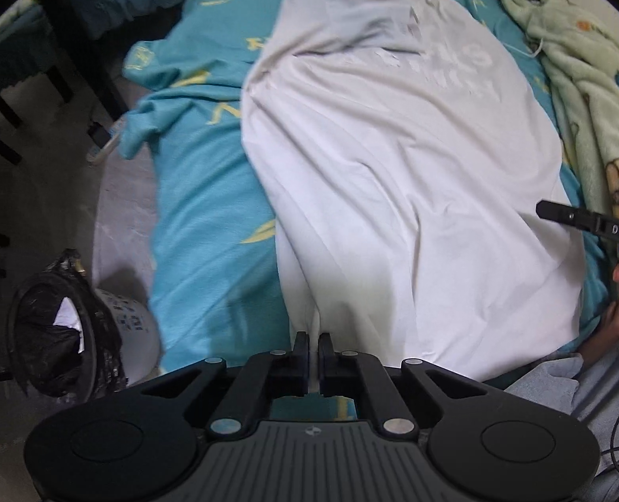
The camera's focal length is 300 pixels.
- Quick sanity check: point (491, 339) more than 13 cm out from the camera?
- yes
- How far back from the lens is the white T-shirt @ (389, 184) (centimetres)? Reply in plain English.
- The white T-shirt @ (389, 184) sits 23.0 cm from the camera.
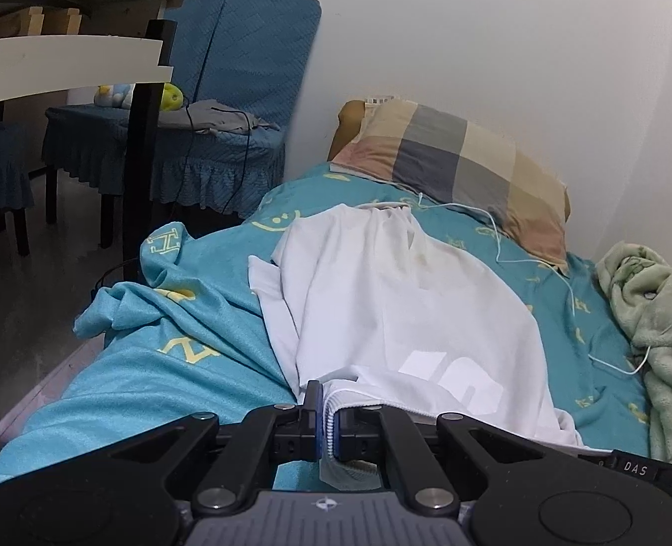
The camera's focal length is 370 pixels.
- Quick sanity check: the checked pillow @ (453, 163) more than 200 cm out from the camera?
- no
- How far back from the lens is the white shirt @ (403, 312) (centimetres)? Reply in plain English.
- The white shirt @ (403, 312) sits 33.9 cm from the camera.
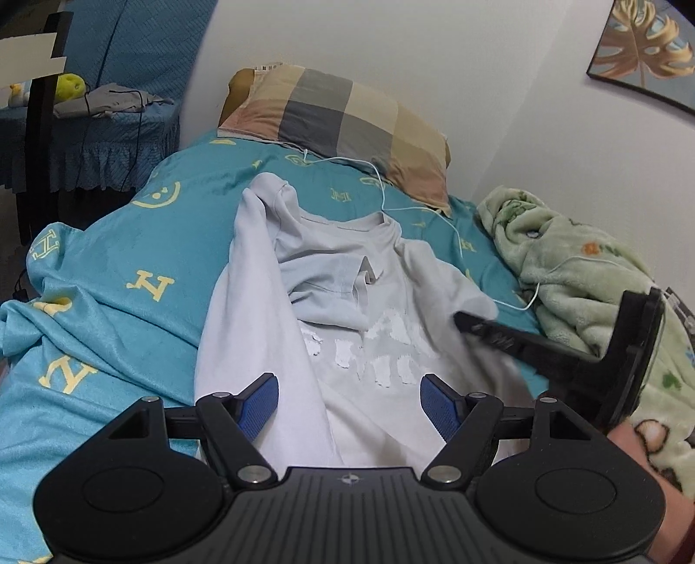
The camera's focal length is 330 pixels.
- Quick sanity check: the pale grey t-shirt @ (348, 313) more than 40 cm out from the camera?
- no
- How far back from the lens is the teal bed sheet @ (120, 259) (centimetres)? Reply in plain English.
- The teal bed sheet @ (120, 259) sits 27.4 cm from the camera.
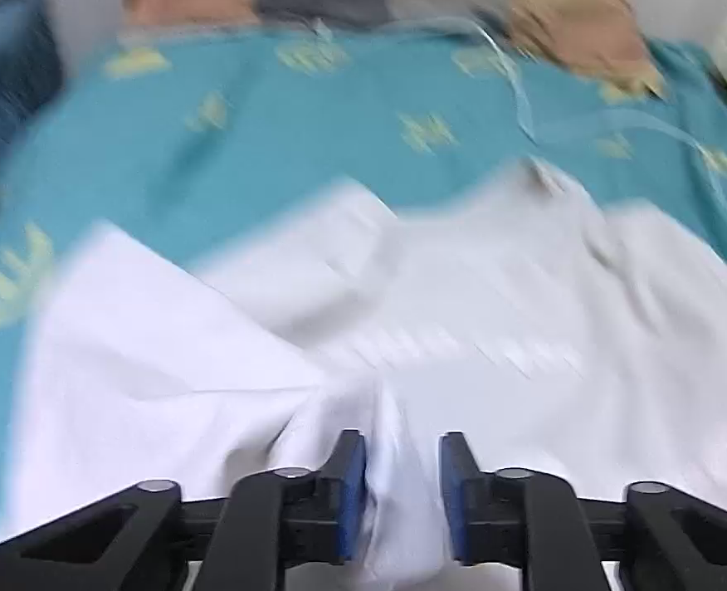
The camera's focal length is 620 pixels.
- Quick sanity check: point (115, 148) more than 100 cm out from the camera?
- no
- How far back from the lens is the shirt @ (481, 318) (centimetres)? Reply in plain English.
- The shirt @ (481, 318) sits 32.5 cm from the camera.
